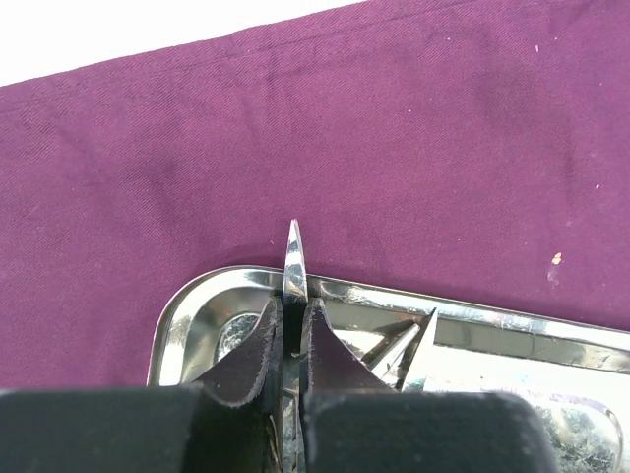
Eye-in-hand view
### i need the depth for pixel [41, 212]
0.140 m

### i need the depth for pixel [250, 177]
0.143 m

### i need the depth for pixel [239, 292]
0.145 m

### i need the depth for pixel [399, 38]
0.140 m

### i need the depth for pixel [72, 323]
0.145 m

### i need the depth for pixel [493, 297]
0.156 m

